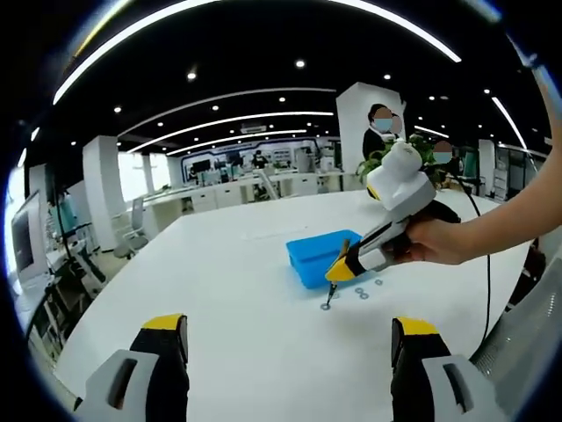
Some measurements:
[INFO] camera proximity the tweezers at (331, 293) vs the surface at (362, 212): the tweezers at (331, 293)
[INFO] closer: the surface at (403, 296) or the surface at (365, 99): the surface at (403, 296)
[INFO] camera-to-surface at (193, 127) distance: 3.7 m
[INFO] which farther the surface at (262, 153) vs the surface at (231, 191): the surface at (262, 153)
[INFO] the surface at (411, 250) camera range: 0.2 m
